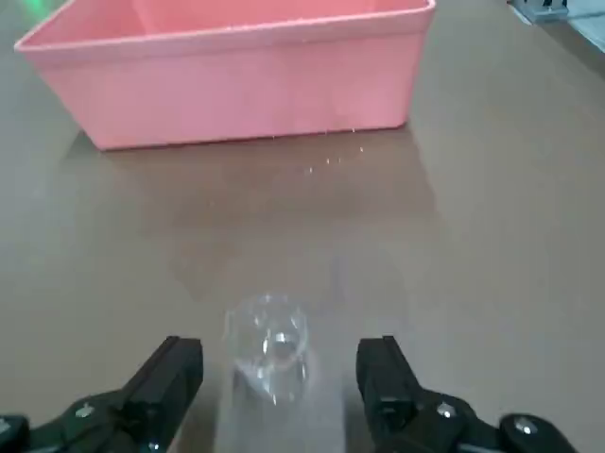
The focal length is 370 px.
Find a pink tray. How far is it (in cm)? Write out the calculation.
Location: (146, 71)
Opposite edges: (40, 74), (415, 74)
Span in pixels = 415 - 40 = 375 px
True span: about 30.1 cm
Depth = focal length * true span / span in pixels = 370 * 30.1 / 375 = 29.7 cm
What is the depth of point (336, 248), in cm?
25.4
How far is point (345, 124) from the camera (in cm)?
33.1
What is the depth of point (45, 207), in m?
0.31
